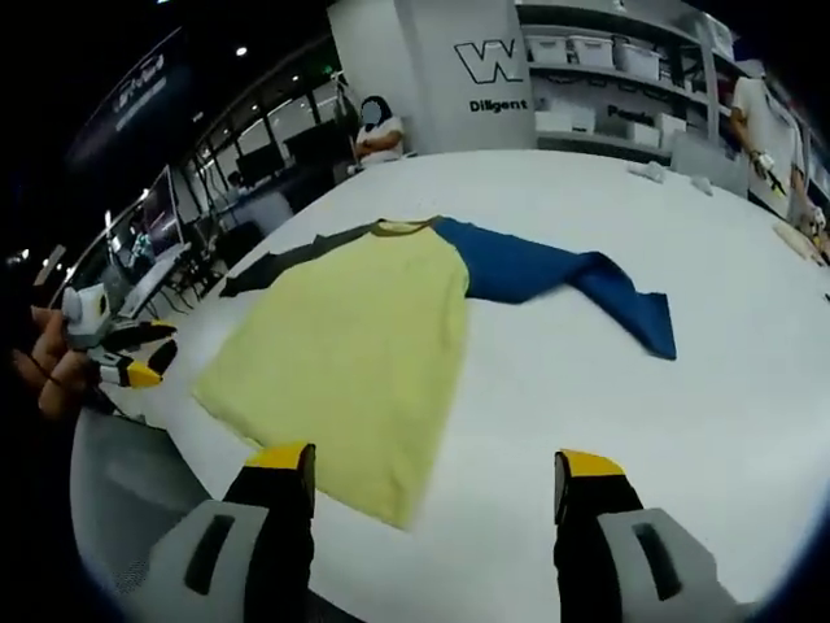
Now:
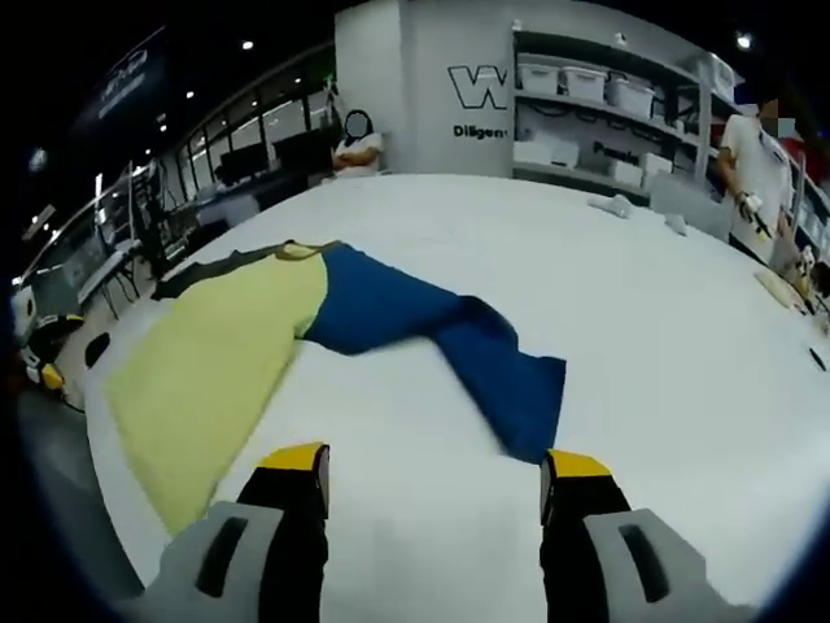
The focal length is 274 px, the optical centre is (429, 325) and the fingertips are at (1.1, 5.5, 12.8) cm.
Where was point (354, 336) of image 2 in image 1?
[517, 289]
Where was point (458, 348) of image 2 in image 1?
[597, 291]
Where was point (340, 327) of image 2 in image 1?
[498, 284]
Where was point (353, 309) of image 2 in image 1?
[500, 268]
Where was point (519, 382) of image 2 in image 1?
[644, 310]
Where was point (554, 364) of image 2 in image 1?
[659, 297]
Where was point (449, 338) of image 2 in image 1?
[587, 283]
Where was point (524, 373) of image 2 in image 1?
[645, 305]
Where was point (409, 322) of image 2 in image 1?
[557, 274]
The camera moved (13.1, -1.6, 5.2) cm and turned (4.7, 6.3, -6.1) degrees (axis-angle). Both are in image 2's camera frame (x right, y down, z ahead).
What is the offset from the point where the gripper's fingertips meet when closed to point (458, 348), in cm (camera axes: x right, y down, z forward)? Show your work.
Same point in image 1: (597, 291)
Lens distortion: too large to triangulate
Estimated depth ≈ 22.1 cm
Right of the camera = (x - centre x) * depth / focal length = (458 - 429) * 22.1 / 274 = 2.3 cm
Down from the camera = (y - centre y) * depth / focal length = (348 - 325) * 22.1 / 274 = 1.9 cm
Offset = (right, down, depth) - fingertips = (2.3, 1.9, 22.1) - (1.1, 5.5, 12.8) = (1.2, -3.6, 9.3) cm
Between the fingers? no
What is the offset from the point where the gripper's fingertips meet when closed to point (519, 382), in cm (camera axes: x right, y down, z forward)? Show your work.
Same point in image 1: (644, 310)
Lens distortion: too large to triangulate
Estimated depth ≈ 19.1 cm
Right of the camera ≈ 6.6 cm
Down from the camera ≈ 4.2 cm
Offset = (right, down, depth) - fingertips = (6.6, 4.2, 19.1) - (1.1, 5.5, 12.8) = (5.5, -1.3, 6.3) cm
Between the fingers? no
